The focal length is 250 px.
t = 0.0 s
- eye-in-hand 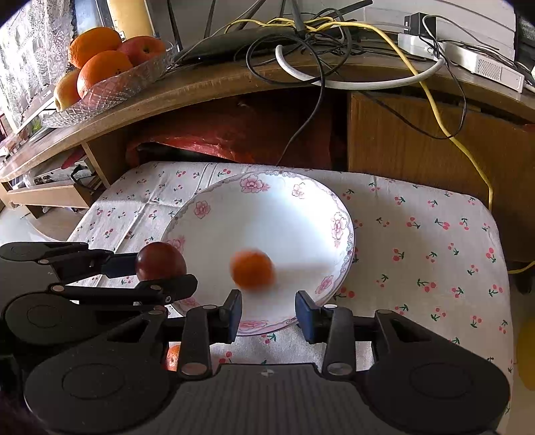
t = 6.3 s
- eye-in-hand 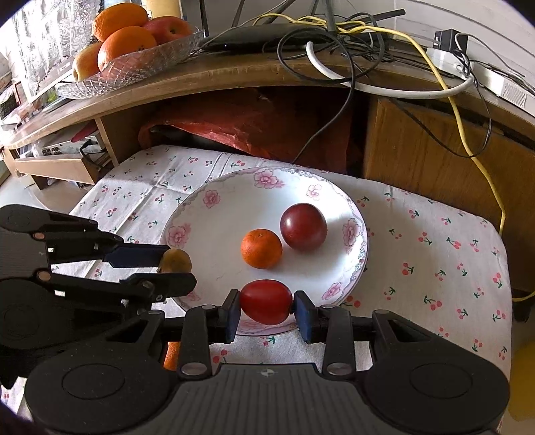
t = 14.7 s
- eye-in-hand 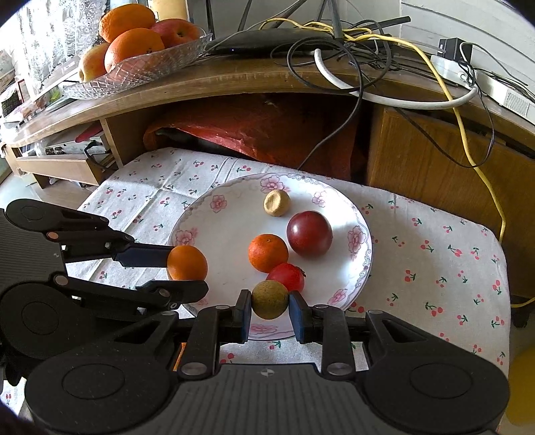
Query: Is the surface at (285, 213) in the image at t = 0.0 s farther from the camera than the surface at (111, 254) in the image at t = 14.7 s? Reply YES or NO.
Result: YES
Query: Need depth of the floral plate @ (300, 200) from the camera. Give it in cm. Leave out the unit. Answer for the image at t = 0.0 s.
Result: 26.0
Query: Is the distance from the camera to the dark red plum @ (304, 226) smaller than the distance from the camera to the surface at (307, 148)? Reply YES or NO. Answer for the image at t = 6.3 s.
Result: YES
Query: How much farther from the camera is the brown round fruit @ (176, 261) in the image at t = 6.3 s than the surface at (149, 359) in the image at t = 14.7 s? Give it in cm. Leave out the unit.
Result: 12.0
